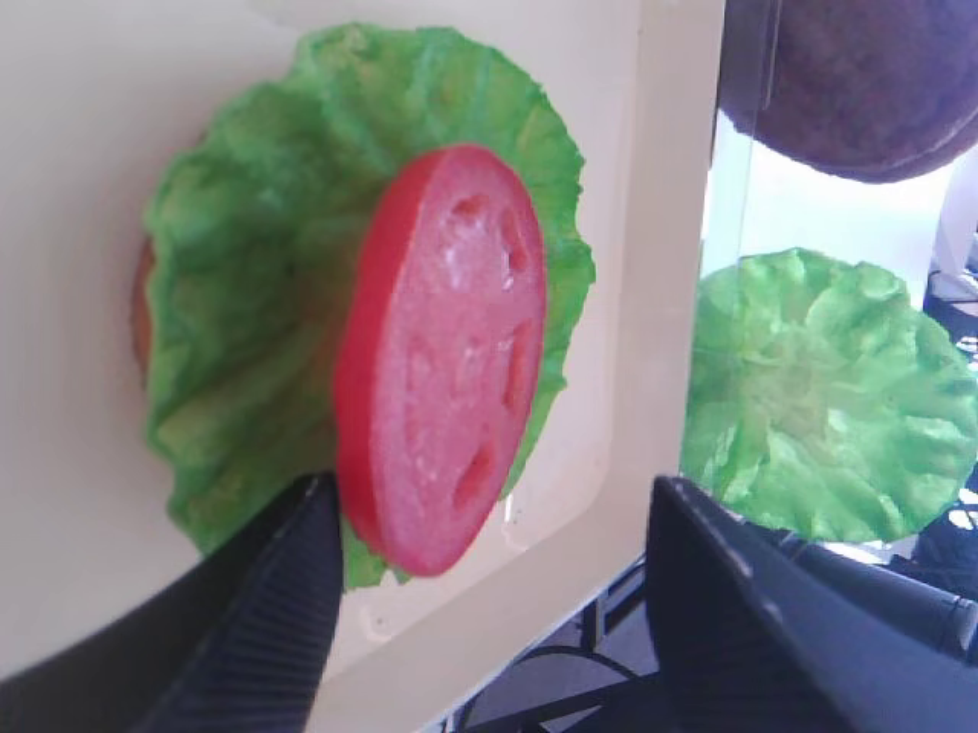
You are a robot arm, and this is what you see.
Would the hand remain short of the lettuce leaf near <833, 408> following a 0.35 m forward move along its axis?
No
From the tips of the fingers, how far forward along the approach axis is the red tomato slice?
Ignoring sideways offset, the red tomato slice is ahead of the fingertips along the tool axis by 0.018 m.
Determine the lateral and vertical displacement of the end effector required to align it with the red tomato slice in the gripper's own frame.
Along its own axes, the gripper should go toward the red tomato slice by 0.009 m to the left and 0.022 m up.
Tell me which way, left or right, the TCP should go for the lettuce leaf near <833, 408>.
The lateral correction needed for the lettuce leaf near <833, 408> is to the right.
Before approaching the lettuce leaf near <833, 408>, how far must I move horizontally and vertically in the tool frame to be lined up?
In the gripper's own frame, pointing the fingers straight at the lettuce leaf near <833, 408> calls for a shift of 0.131 m to the right and 0.061 m down.
